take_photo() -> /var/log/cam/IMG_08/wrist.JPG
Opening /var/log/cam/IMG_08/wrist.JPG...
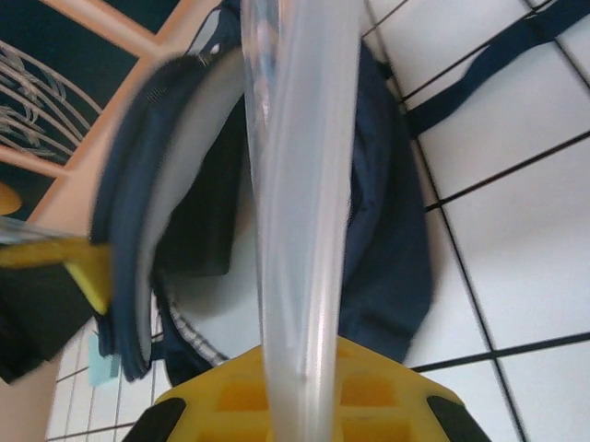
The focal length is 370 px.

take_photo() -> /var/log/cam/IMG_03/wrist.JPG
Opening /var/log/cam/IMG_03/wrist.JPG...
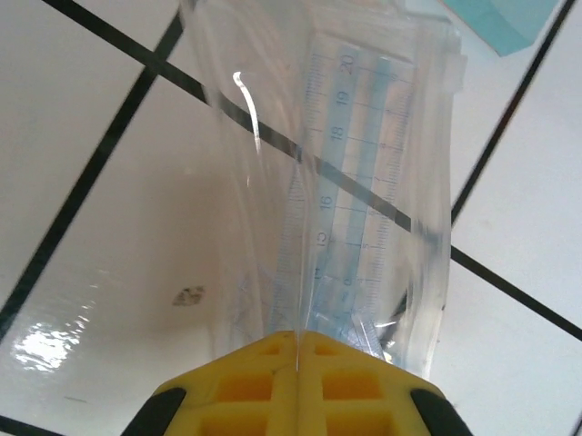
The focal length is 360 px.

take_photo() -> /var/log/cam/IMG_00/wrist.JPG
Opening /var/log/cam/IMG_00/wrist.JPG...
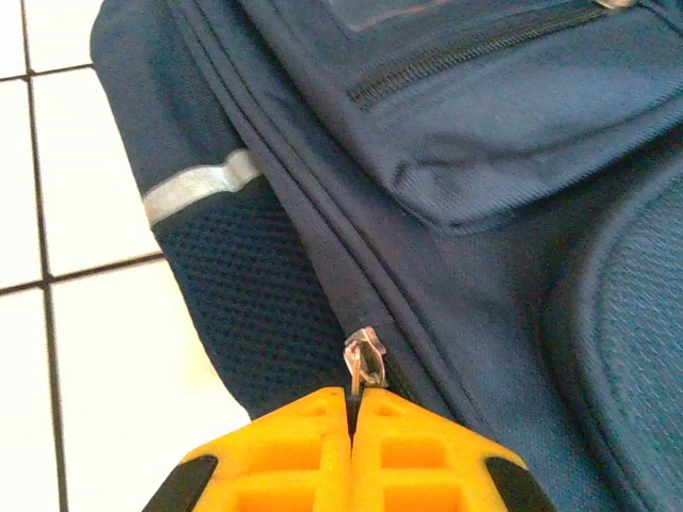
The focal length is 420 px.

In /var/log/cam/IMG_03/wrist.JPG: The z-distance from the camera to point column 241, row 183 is 10 cm.
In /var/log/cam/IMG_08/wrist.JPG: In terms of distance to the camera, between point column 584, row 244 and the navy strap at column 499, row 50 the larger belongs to the navy strap at column 499, row 50.
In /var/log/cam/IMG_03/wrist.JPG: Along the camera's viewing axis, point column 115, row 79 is 9 cm out.
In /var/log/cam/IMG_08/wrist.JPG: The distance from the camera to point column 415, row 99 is 29 cm.
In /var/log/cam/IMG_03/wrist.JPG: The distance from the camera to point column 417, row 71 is 11 cm.
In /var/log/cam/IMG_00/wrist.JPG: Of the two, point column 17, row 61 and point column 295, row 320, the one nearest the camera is point column 295, row 320.
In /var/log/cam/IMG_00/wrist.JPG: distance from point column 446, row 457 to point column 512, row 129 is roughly 12 cm
